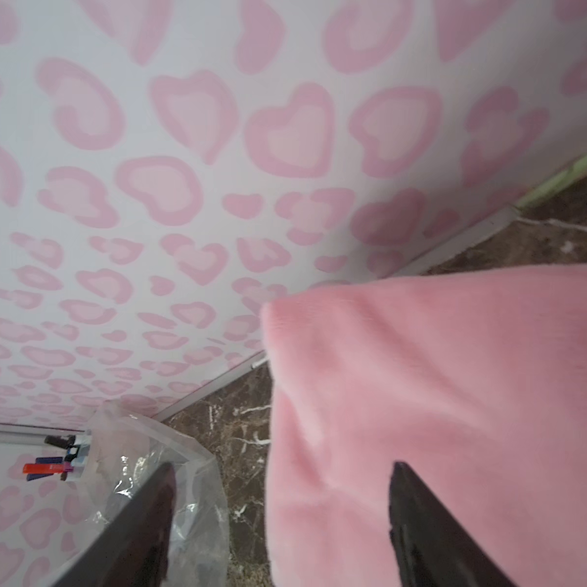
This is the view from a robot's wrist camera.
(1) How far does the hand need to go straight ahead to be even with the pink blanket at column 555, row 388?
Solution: It's 47 mm.
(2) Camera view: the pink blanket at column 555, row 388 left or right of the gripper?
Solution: I'm going with right.
